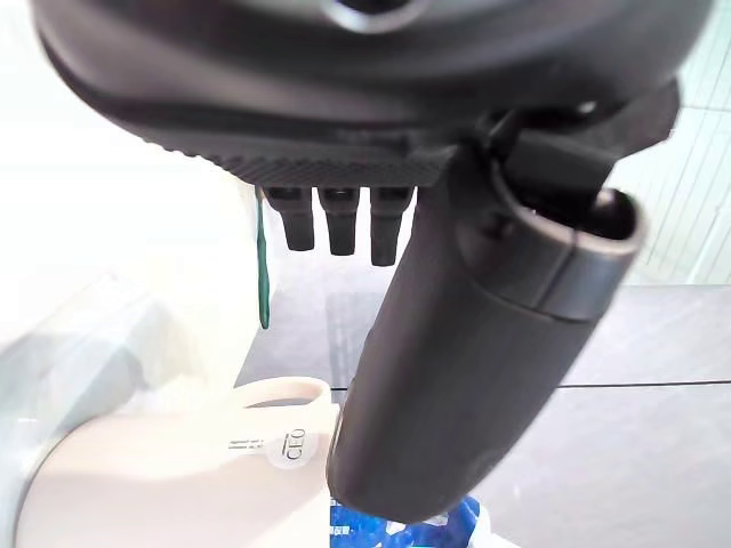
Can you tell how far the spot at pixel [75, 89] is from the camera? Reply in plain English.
From the viewpoint of this photo, the spot at pixel [75, 89] is 0.051 m away.
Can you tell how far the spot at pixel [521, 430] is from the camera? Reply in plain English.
From the viewpoint of this photo, the spot at pixel [521, 430] is 0.069 m away.
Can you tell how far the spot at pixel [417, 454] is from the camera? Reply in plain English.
From the viewpoint of this photo, the spot at pixel [417, 454] is 0.075 m away.
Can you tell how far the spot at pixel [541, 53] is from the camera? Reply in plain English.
From the viewpoint of this photo, the spot at pixel [541, 53] is 0.042 m away.
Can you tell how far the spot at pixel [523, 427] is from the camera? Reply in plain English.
From the viewpoint of this photo, the spot at pixel [523, 427] is 0.069 m away.
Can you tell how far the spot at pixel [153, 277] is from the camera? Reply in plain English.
From the viewpoint of this photo, the spot at pixel [153, 277] is 0.211 m away.
